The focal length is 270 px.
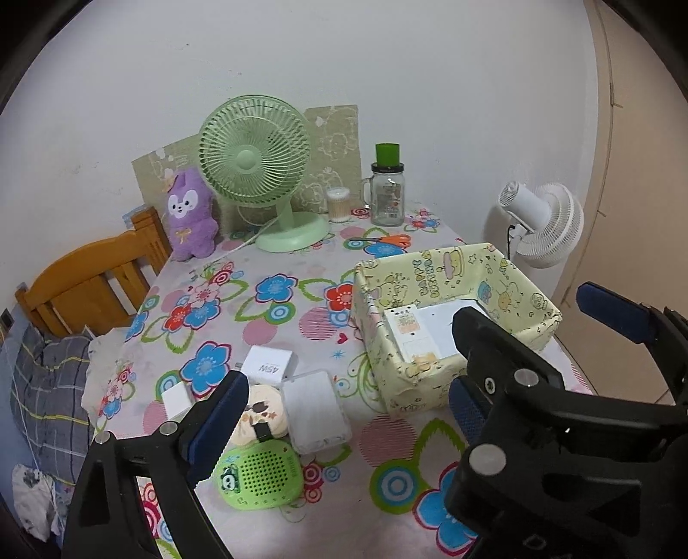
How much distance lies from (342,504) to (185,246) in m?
0.594

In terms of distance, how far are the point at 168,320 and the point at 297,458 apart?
346 mm

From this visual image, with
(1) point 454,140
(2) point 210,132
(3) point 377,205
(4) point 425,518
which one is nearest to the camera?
(4) point 425,518

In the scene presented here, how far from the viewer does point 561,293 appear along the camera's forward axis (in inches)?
41.29

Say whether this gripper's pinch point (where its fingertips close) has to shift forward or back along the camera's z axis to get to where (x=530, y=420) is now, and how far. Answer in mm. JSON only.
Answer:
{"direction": "back", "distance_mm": 85}

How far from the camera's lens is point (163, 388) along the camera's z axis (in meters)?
0.291

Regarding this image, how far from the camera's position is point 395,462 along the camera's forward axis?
21.8 centimetres

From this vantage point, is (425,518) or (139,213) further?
(139,213)

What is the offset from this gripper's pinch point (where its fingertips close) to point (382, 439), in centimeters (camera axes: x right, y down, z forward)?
(3.6, 10.5, 10.8)

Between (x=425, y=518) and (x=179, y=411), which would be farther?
(x=179, y=411)

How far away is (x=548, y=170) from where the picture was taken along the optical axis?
695 mm

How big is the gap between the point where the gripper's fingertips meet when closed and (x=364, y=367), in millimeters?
186

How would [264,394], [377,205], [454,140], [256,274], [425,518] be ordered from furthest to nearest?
[454,140] > [377,205] > [256,274] > [264,394] > [425,518]

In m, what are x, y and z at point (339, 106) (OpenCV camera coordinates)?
(-0.017, -0.462, 0.508)

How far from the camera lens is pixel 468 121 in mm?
567

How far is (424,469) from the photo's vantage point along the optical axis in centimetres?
20.9

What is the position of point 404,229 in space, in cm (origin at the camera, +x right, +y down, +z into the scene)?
(12.8, -15.9, 56.7)

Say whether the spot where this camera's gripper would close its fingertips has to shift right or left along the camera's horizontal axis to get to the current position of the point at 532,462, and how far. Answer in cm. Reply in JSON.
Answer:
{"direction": "right", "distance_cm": 3.8}

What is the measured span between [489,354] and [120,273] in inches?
35.47

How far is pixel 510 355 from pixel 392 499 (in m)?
0.206

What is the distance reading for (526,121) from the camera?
22.34 inches

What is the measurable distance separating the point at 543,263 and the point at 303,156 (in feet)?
2.302

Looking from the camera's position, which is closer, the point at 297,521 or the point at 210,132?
the point at 297,521

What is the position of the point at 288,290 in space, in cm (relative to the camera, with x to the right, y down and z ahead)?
(-9.7, -1.7, 43.4)

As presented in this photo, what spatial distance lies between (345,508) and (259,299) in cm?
33.3

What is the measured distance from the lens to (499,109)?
0.543 meters

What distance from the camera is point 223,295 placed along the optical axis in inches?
17.26
